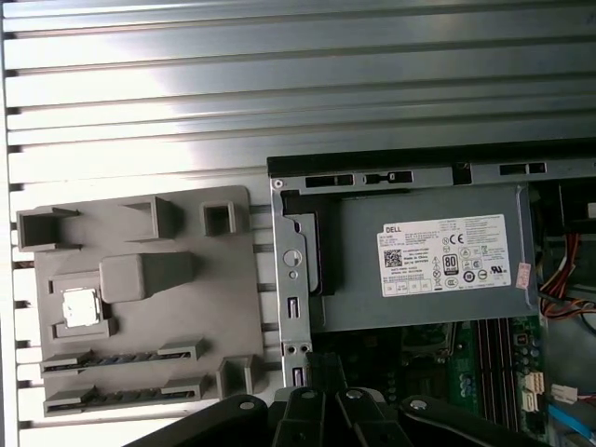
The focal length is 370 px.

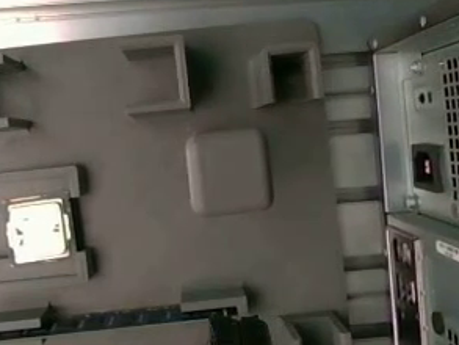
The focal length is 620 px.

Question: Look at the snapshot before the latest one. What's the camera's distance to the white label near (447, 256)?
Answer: 217 mm

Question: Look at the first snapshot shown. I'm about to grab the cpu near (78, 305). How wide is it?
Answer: 35 mm

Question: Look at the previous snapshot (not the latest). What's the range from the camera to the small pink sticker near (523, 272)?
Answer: 217 mm

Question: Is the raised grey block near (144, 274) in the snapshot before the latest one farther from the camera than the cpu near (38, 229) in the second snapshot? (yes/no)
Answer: no

